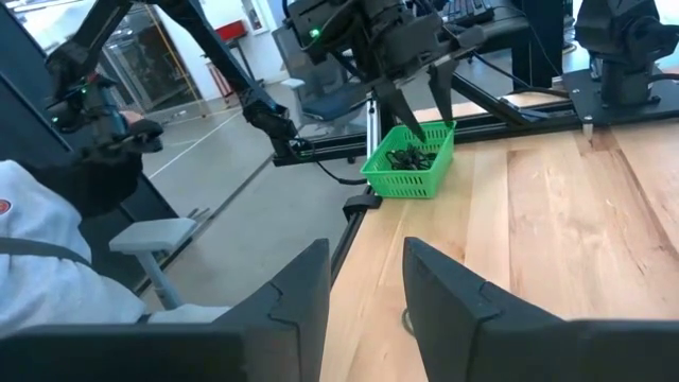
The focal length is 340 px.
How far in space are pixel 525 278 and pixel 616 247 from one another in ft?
0.310

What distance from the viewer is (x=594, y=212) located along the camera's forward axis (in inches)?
15.04

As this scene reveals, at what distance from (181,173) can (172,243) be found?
10.369ft

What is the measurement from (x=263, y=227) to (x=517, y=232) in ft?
6.406

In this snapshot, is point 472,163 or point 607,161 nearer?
point 607,161

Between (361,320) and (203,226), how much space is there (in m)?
2.355

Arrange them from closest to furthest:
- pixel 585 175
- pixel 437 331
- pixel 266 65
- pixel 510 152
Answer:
pixel 437 331
pixel 585 175
pixel 510 152
pixel 266 65

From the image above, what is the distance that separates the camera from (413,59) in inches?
15.33

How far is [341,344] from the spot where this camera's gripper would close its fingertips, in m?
0.277

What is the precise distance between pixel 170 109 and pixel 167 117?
0.132 metres

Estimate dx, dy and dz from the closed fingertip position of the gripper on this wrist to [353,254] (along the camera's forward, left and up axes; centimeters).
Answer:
(35.0, -1.3, -6.2)

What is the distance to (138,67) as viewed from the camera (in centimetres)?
475.1

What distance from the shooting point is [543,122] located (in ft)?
1.778

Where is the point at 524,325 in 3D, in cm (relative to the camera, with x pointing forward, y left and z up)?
(5.8, -3.2, -2.2)

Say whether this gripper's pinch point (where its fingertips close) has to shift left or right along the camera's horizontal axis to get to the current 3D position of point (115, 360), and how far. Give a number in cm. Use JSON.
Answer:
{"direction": "left", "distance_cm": 3.3}

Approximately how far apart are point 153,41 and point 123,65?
0.515 m

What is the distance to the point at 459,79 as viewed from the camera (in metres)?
0.555

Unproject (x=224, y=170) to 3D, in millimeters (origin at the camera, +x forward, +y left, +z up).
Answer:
(3324, 1084, 223)

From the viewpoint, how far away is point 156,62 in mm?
4810

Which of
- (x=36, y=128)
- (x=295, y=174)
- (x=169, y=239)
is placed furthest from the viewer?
(x=295, y=174)

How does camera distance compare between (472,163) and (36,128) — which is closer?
(472,163)

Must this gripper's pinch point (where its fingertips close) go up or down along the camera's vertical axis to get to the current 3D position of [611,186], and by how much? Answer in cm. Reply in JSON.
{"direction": "up", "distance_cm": 2.7}

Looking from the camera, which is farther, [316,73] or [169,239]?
[316,73]

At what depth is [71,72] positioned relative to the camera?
51.7 cm

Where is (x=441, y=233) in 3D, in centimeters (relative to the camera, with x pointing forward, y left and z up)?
(43.5, -13.3, -5.1)

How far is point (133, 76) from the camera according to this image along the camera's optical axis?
476.8 centimetres

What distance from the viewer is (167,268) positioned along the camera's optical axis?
7.129 feet
